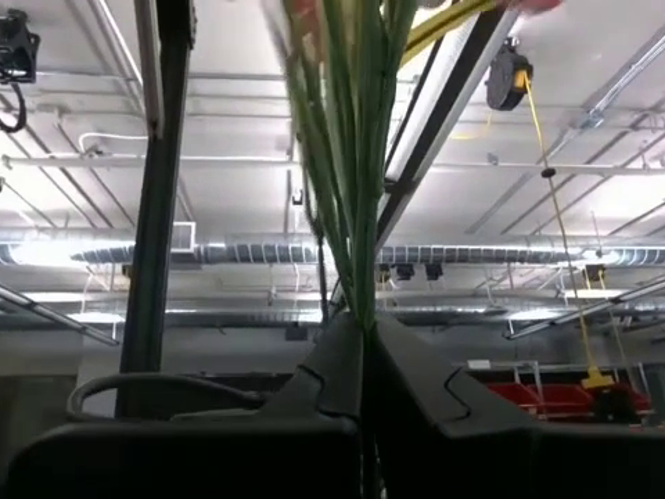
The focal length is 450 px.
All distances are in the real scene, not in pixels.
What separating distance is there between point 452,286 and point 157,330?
4522mm

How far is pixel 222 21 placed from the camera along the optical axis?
222.8cm

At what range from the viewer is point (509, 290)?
4.777 m

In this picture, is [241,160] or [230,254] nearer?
[241,160]

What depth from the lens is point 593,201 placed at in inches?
148.54

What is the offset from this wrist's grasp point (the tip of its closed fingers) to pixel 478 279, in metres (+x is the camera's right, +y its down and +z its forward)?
(1.519, 0.294, 4.622)

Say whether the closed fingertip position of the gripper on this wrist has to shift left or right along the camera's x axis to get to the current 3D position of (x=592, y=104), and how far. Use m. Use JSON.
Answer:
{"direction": "right", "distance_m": 1.604}

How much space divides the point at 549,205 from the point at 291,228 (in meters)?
2.225

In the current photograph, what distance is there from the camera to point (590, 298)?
4.569m

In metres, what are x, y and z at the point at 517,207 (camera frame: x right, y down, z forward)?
(1.580, -0.361, 3.872)

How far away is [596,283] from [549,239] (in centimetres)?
80.8

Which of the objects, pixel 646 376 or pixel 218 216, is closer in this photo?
pixel 218 216

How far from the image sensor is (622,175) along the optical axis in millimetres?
3374

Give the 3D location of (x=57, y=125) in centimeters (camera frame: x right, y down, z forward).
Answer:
(-174.2, -78.5, 277.3)

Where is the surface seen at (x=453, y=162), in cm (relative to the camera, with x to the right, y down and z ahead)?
(86.3, -61.8, 322.5)

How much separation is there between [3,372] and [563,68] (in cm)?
537.8

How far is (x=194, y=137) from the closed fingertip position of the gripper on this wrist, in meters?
3.069

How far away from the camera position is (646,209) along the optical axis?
3884 millimetres

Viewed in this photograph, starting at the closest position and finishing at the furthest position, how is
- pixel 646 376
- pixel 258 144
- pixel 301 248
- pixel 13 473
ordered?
1. pixel 13 473
2. pixel 258 144
3. pixel 301 248
4. pixel 646 376

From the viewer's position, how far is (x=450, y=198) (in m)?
3.713

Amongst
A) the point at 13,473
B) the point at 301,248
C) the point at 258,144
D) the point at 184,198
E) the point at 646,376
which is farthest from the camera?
the point at 646,376

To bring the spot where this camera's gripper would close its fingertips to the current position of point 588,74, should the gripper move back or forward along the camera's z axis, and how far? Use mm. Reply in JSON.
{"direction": "forward", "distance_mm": 2481}

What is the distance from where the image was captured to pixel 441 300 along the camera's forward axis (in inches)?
186.95

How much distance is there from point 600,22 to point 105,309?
447.5 centimetres

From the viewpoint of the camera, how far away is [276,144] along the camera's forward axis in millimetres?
3027

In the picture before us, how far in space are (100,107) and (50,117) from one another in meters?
0.342

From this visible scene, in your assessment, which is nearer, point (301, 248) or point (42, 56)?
point (42, 56)
